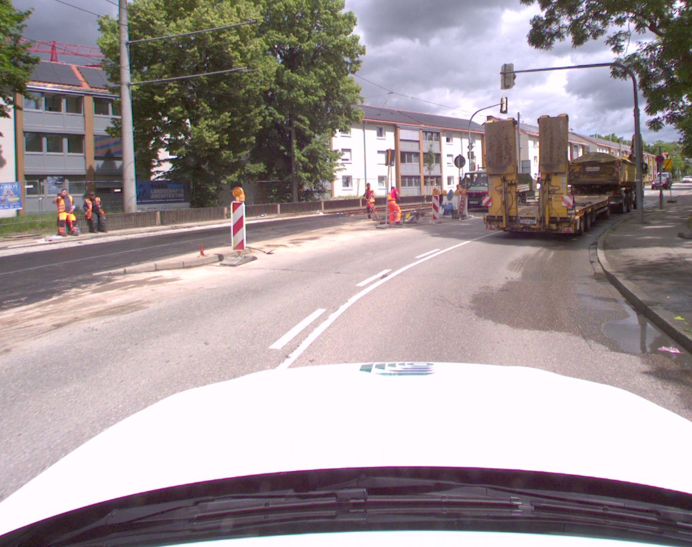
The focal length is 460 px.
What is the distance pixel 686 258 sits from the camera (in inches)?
308

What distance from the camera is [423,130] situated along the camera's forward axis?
163 ft

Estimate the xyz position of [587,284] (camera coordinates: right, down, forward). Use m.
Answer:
(3.83, 0.17, 6.99)

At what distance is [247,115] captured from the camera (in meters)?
26.1

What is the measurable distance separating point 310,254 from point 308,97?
21217mm

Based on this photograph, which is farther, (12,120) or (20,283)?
(12,120)

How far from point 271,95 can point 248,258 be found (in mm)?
22951

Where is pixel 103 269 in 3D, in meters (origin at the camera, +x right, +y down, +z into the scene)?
(-4.63, -0.14, 9.45)

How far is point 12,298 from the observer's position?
7.33 meters

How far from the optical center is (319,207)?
29365 millimetres

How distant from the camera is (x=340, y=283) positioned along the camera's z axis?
769 centimetres

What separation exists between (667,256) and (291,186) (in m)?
25.7

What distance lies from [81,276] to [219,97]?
1858cm

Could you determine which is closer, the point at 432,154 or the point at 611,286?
the point at 611,286

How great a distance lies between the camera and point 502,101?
2623cm

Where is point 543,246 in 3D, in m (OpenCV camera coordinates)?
(5.04, -0.66, 11.21)

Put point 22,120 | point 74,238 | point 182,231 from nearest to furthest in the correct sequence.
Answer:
point 74,238, point 182,231, point 22,120

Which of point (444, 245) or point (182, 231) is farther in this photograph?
point (182, 231)

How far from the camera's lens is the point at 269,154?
31606 millimetres

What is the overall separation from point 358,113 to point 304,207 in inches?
378

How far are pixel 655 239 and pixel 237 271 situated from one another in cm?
978

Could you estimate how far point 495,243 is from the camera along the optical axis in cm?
1188

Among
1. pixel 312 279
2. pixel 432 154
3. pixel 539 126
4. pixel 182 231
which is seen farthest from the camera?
pixel 432 154
